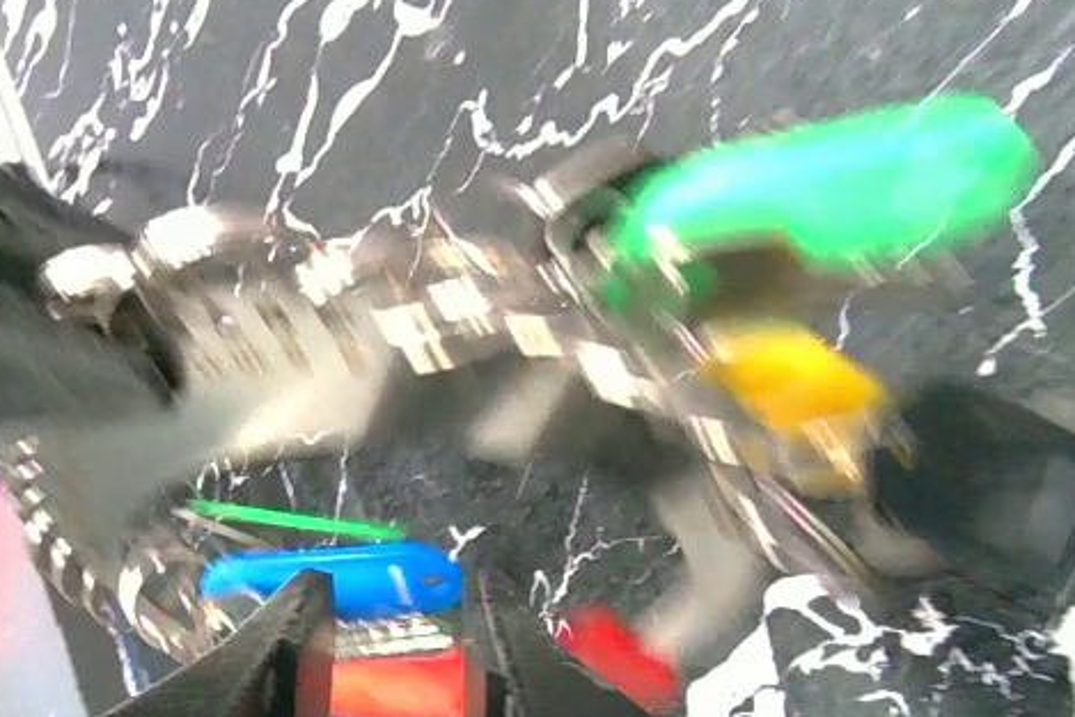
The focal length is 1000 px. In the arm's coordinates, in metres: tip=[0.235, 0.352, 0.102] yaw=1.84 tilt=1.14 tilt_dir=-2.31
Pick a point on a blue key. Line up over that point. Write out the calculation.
Blue key: pixel (397, 578)
Where the gripper would land: (391, 590)
Offset right in the image ≈ 0.004 m
Offset up in the image ≈ 0.003 m
Image right, in the arm's axes = (cos(yaw), sin(yaw)) = (cos(1.84), sin(1.84)) = (-0.266, 0.964)
Image up, in the arm's axes = (-sin(yaw), cos(yaw)) = (-0.964, -0.266)
Move = offset right × image right + offset up × image up = 0.004 × (-0.266, 0.964) + 0.003 × (-0.964, -0.266) = (-0.004, 0.003) m
Goal = tip + move = (0.235, 0.352) + (-0.004, 0.003) = (0.231, 0.355) m
Distance to move = √((-0.004)² + 0.003²) = 0.005 m
Lined up before moving (within 0.02 m)? 0.005 < 0.02, so yes
